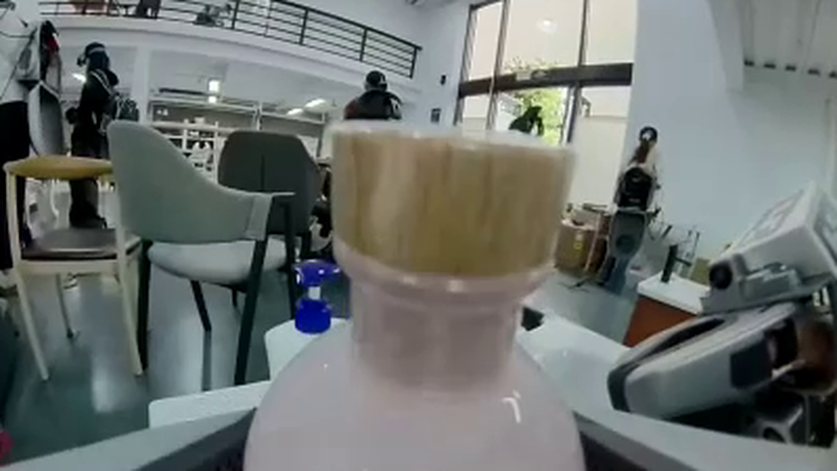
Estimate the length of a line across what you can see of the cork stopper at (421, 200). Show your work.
Actual size: about 3.6 cm
Edge pixels: (334, 193), (562, 212)
Size in pixels = sqrt((562 - 334)^2 + (212 - 193)^2) = 229 px
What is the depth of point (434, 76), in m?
6.184
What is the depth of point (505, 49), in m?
5.128
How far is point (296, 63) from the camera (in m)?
5.084
